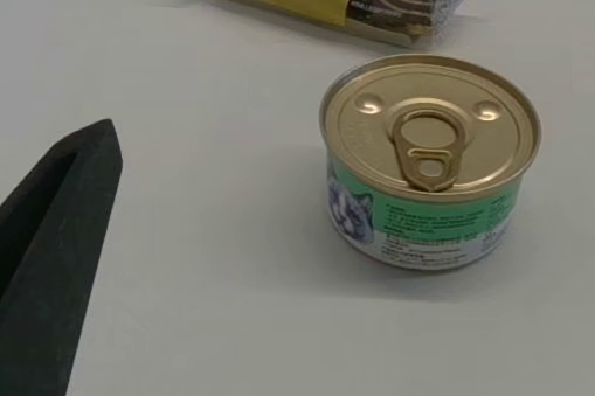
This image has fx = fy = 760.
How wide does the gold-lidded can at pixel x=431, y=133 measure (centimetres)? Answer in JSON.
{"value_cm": 7.0}
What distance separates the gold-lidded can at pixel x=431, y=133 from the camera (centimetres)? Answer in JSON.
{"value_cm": 25.5}
